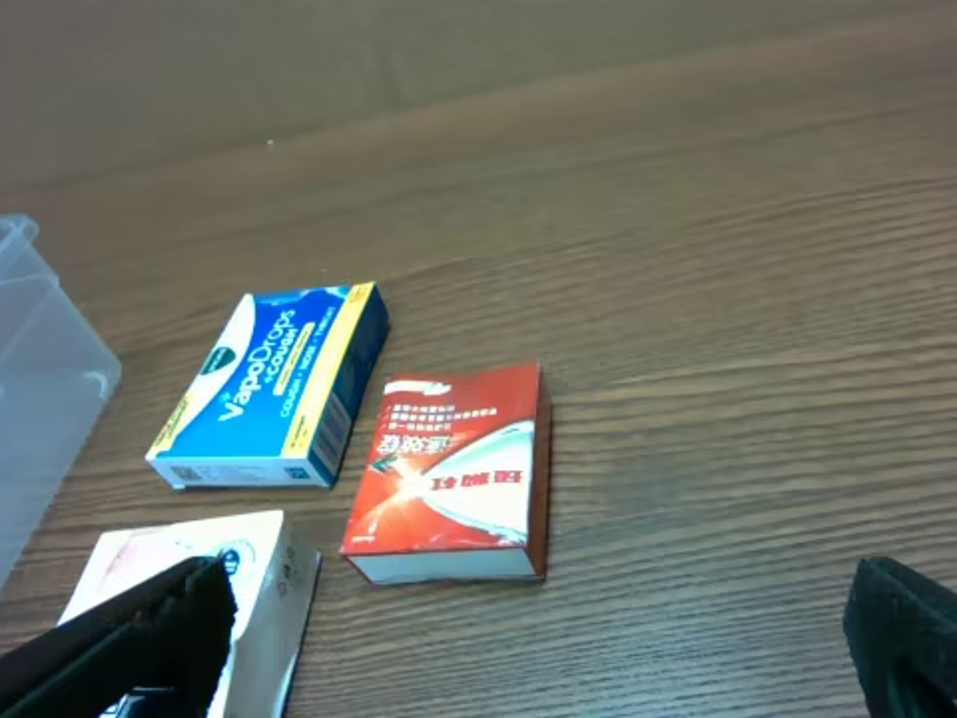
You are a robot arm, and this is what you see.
| the red box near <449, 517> forward distance from tips along the approach axis | 119 millimetres. |
| L/R of the red box w.r.t. gripper | Left. |
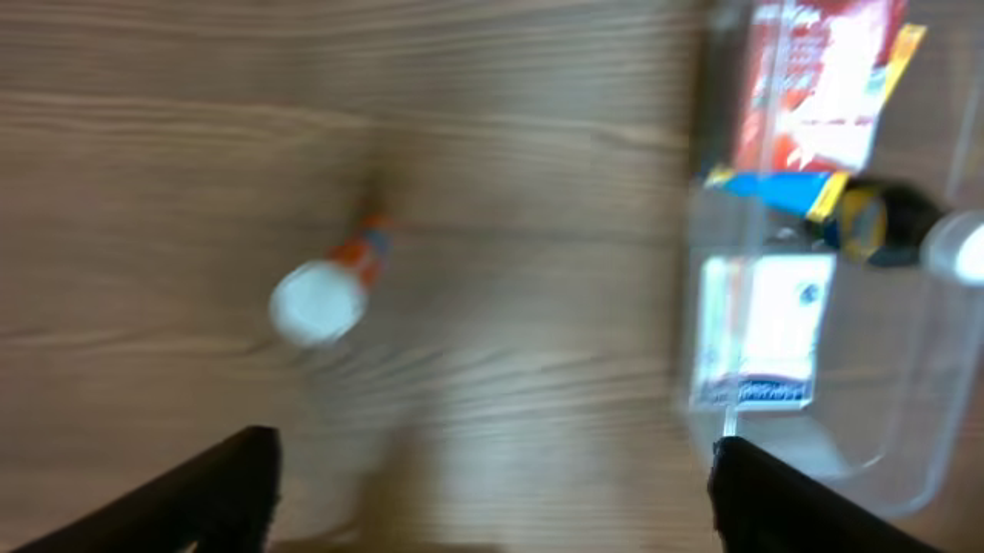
| the white cap near <319, 294> forward distance from tips along the approach axis | 116 millimetres. |
| L/R of the white cap near <319, 294> w.r.t. gripper | Left. |
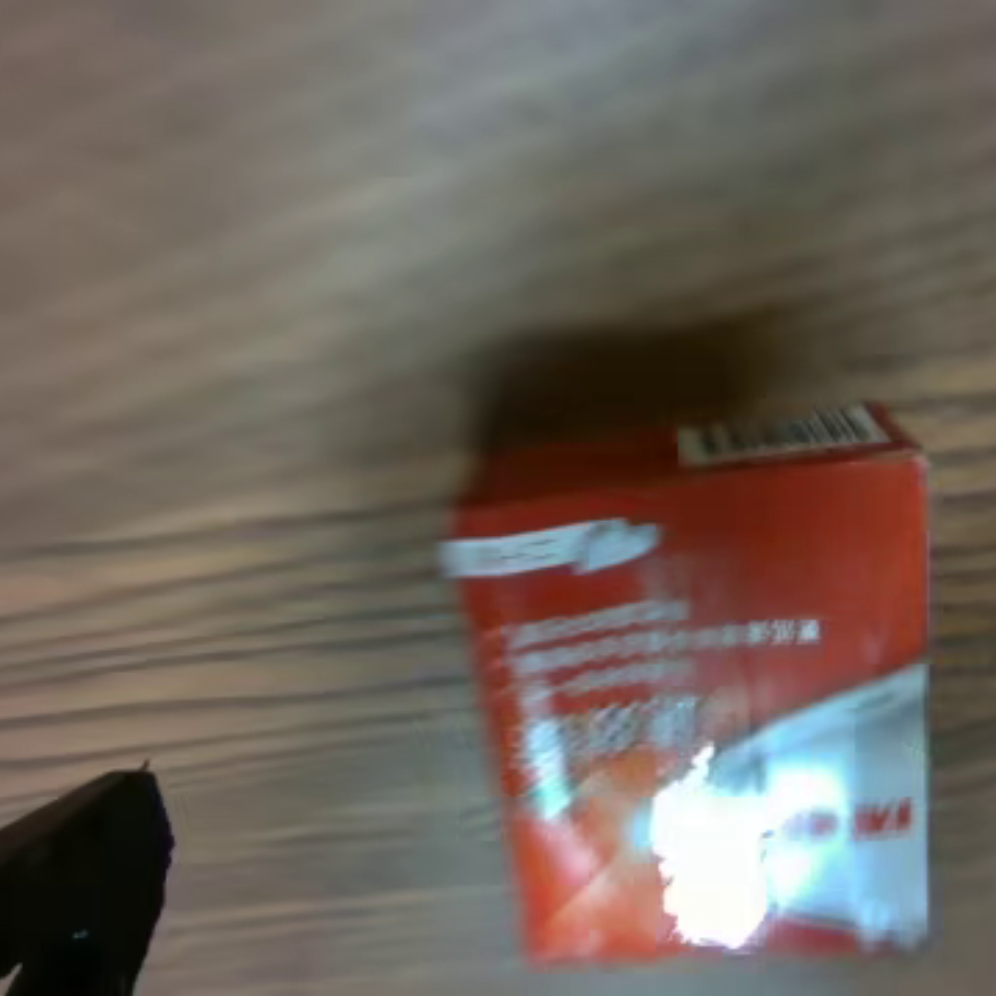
| the red box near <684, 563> forward distance from tips along the approach axis | 42 millimetres. |
| L/R of the red box w.r.t. gripper | Right. |
